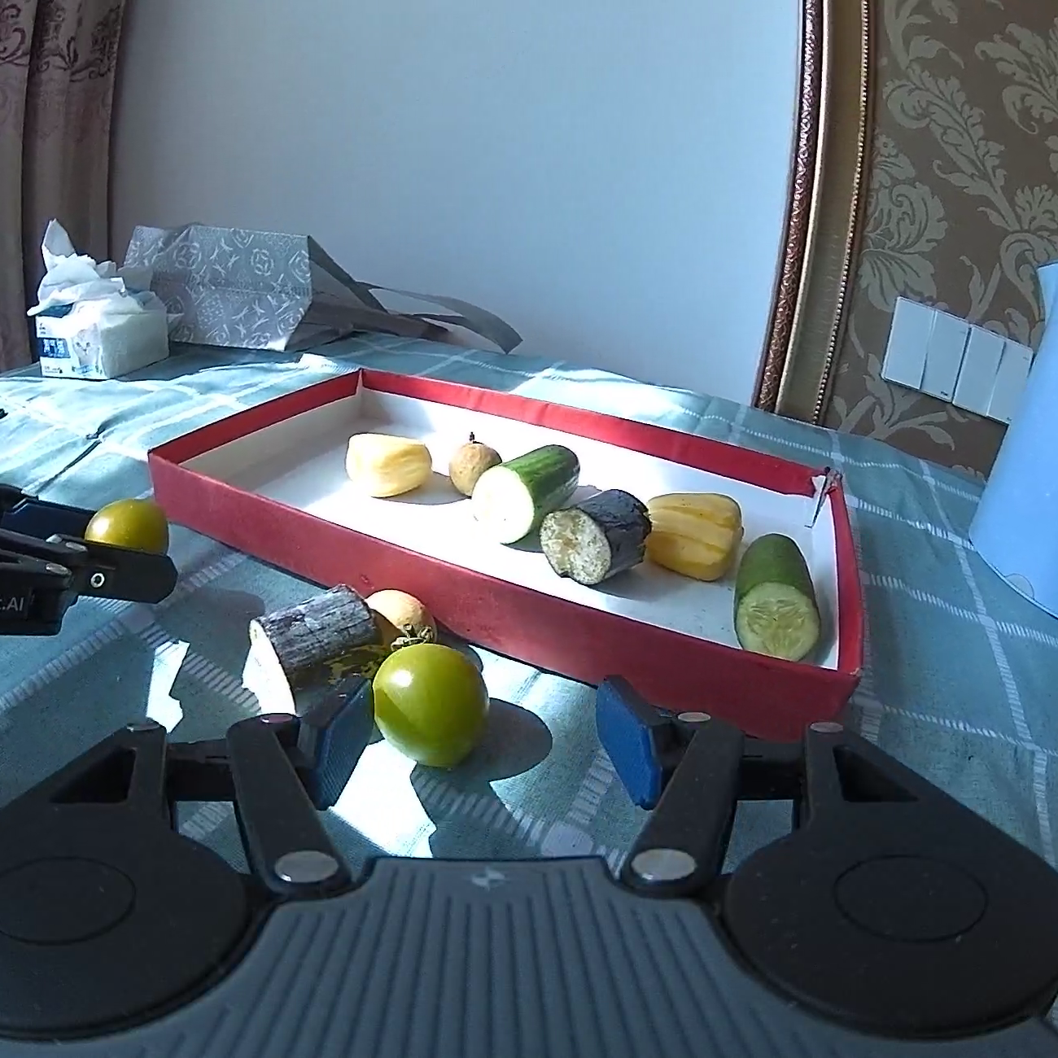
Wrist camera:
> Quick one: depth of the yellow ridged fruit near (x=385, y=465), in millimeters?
Maybe 295 millimeters.
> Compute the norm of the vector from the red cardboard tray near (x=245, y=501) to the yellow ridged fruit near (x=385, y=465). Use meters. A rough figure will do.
Around 0.08 meters, point to point.
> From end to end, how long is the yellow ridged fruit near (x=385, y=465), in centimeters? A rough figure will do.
Approximately 4 centimeters.
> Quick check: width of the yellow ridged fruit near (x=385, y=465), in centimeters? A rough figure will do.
3 centimeters or so.
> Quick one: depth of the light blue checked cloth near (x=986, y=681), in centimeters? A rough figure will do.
Approximately 21 centimeters.
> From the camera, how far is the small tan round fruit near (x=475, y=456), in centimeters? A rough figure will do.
30 centimeters from the camera.
